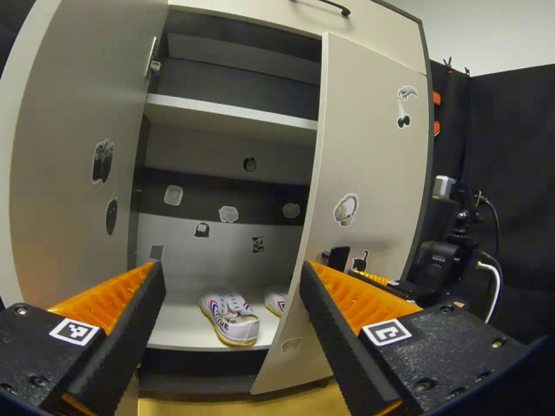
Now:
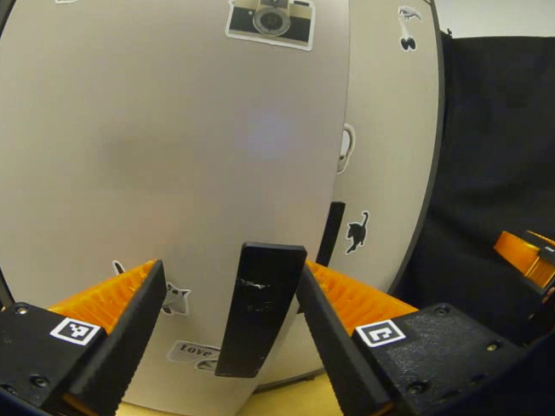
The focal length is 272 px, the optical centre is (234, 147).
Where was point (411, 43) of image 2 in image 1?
[406, 120]
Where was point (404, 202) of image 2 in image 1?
[398, 240]
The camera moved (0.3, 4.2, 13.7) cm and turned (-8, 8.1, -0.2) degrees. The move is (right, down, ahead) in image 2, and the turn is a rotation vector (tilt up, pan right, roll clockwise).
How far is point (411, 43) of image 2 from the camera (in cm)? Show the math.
Same point in image 1: (406, 120)
Lens distortion: too large to triangulate
Depth by eye: about 25.9 cm
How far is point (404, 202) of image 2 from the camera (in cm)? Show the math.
Same point in image 1: (398, 240)
Lens distortion: too large to triangulate
Depth by eye: about 28.1 cm
